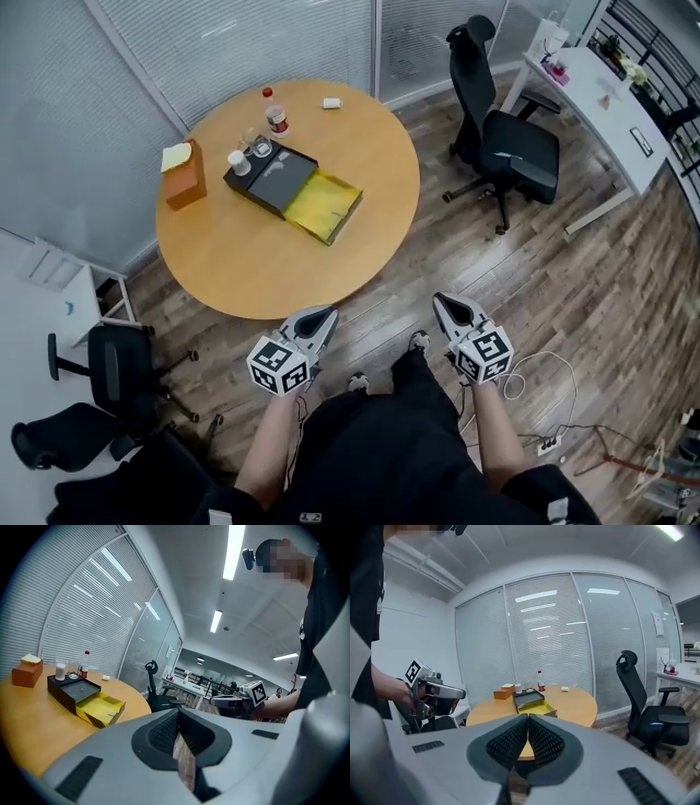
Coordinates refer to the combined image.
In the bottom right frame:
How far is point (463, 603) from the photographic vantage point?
1.481 m

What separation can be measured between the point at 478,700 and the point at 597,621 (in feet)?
7.543

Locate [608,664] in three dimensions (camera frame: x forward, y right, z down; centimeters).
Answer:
(108.8, 119.4, -1.7)

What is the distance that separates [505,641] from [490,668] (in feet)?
1.590

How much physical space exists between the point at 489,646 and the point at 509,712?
1.107m

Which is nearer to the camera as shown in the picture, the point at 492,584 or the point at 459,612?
the point at 492,584

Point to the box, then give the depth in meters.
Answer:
[533,698], 0.652 meters

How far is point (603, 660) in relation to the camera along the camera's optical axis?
3.616ft

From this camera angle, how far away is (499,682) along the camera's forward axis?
144.3cm

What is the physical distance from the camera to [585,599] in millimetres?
1085

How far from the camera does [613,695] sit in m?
1.089

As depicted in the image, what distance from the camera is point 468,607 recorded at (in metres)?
1.484

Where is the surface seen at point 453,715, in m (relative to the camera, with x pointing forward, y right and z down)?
(1.268, -1.203, 0.829)

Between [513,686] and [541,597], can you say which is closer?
[513,686]

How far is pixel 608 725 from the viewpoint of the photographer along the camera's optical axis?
98.0 cm

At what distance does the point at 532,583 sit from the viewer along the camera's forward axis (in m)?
1.232

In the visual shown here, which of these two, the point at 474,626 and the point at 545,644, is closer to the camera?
the point at 545,644

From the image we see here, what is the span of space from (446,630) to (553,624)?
2019 mm
